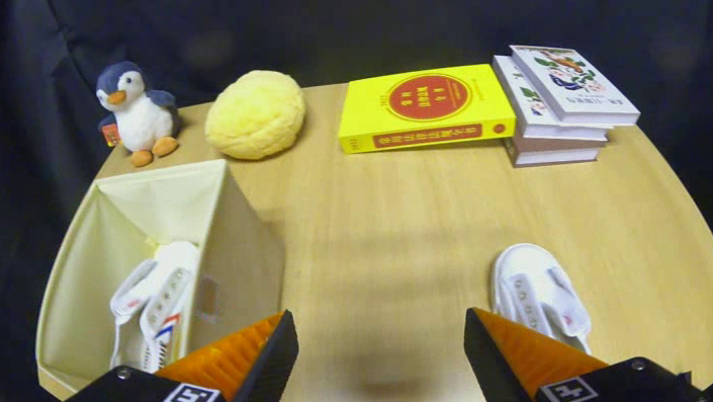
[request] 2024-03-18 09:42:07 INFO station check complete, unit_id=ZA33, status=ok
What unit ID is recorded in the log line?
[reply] The unit ID is ZA33.
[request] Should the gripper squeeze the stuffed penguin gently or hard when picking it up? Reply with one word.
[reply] Gently
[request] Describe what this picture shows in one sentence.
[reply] A wooden table holds a penguin plush, a fluffy yellow ball-shaped item, several books, a white shoe and an open bin with another white shoe inside, with two orange and black gripper fingers in front.
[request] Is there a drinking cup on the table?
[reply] No, there is no drinking cup on the table.
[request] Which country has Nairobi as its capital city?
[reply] Nairobi is the capital of Kenya.
[request] Is the yellow ball-like plush at (x=256, y=114) or is the surface at (x=423, y=342) the farther one from the camera?
[reply] yellow ball-like plush at (x=256, y=114)
